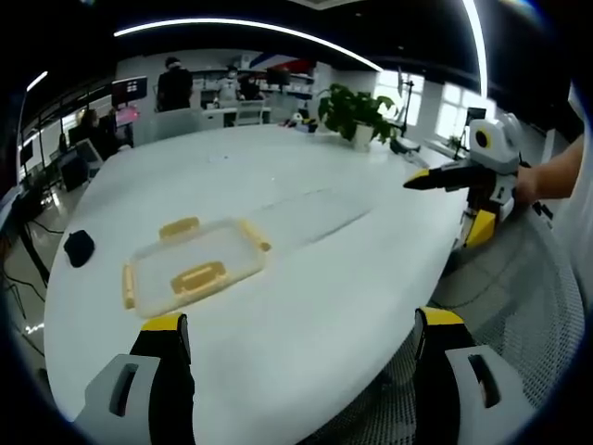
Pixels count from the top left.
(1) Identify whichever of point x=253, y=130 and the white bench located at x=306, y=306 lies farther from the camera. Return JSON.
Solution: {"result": "point x=253, y=130"}
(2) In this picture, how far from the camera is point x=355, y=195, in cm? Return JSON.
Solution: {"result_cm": 41.6}
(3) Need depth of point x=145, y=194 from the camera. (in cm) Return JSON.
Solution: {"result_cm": 33.5}
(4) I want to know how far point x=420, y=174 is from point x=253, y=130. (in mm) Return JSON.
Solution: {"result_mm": 925}
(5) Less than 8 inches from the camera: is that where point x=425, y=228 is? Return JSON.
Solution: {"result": false}
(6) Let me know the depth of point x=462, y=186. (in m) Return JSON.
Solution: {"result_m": 0.224}
